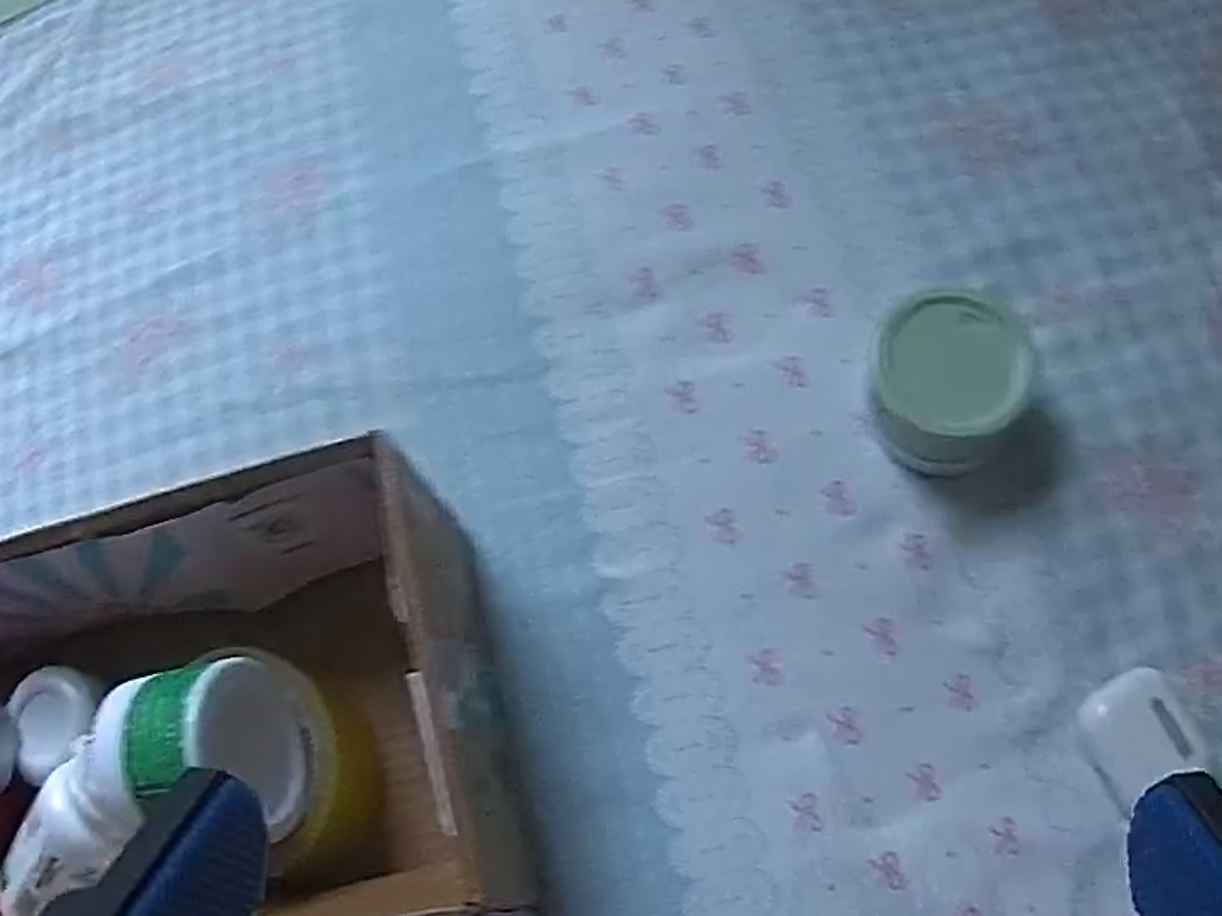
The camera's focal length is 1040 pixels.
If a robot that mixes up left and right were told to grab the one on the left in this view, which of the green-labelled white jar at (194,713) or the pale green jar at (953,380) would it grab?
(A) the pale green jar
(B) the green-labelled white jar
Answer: A
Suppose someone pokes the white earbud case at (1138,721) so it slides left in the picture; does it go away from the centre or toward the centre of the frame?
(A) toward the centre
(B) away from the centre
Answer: A
